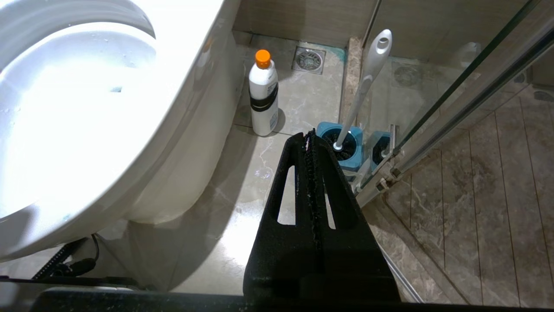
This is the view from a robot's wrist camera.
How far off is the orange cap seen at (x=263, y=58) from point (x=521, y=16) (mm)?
Approximately 383 millimeters.
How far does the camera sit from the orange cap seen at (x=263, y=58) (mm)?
Approximately 504 millimeters.
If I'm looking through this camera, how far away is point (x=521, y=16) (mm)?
Approximately 181 millimeters.
